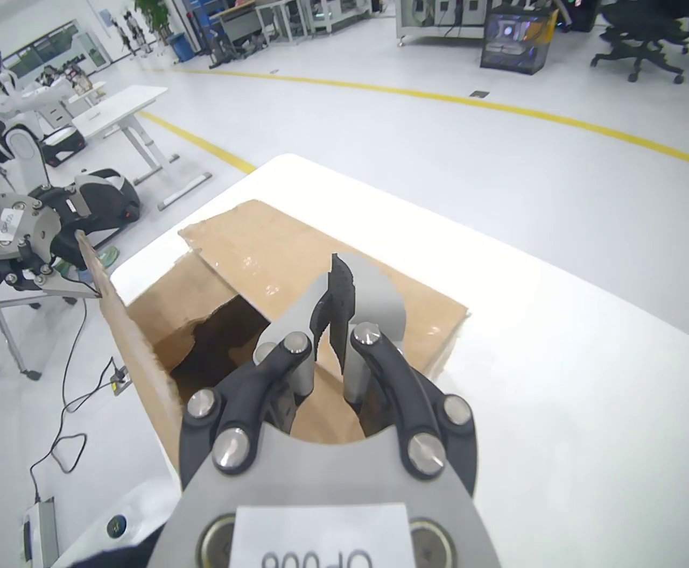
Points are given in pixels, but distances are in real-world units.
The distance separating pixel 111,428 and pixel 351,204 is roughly 51.5 inches.
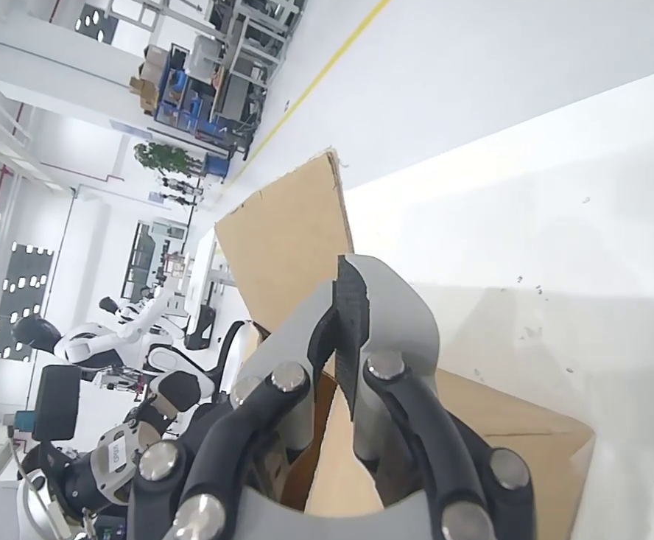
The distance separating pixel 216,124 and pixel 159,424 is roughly 221.1 inches.
